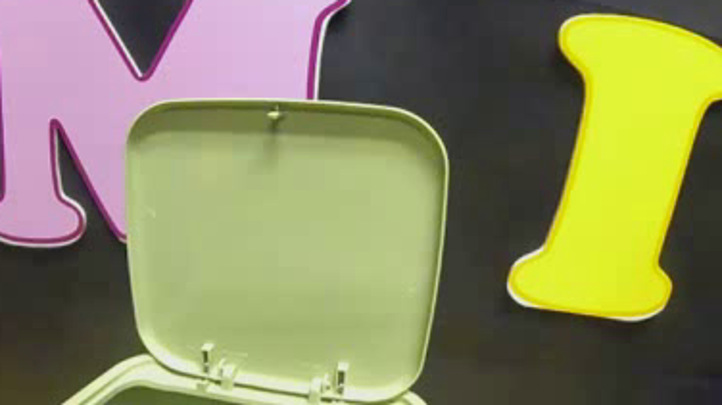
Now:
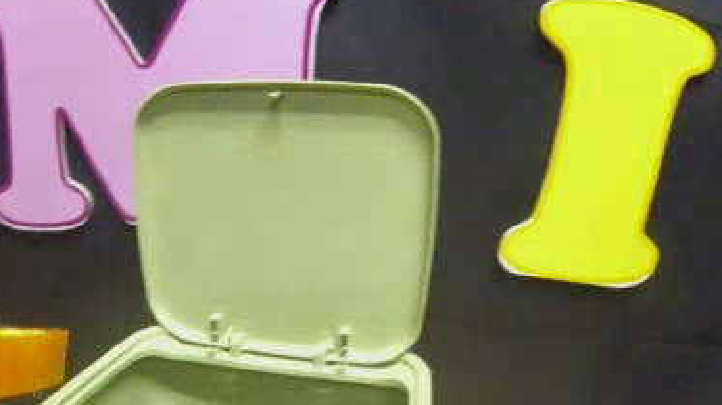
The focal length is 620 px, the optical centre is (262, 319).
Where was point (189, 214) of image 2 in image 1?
[181, 237]
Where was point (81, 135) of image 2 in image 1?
[75, 149]
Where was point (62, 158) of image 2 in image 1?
[56, 172]
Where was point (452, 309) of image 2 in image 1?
[456, 342]
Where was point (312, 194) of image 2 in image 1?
[311, 222]
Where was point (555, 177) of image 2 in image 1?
[569, 205]
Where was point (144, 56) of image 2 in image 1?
[143, 68]
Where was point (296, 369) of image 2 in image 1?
out of view
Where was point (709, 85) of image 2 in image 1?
out of view
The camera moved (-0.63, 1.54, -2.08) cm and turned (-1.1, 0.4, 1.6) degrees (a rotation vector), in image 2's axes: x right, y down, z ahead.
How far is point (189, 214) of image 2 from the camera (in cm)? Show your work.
Same point in image 1: (181, 237)
Lens distortion: too large to triangulate
Depth ~ 39.6 cm
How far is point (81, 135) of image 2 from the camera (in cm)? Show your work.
Same point in image 1: (75, 149)
Lens distortion: too large to triangulate
Depth ~ 52.8 cm
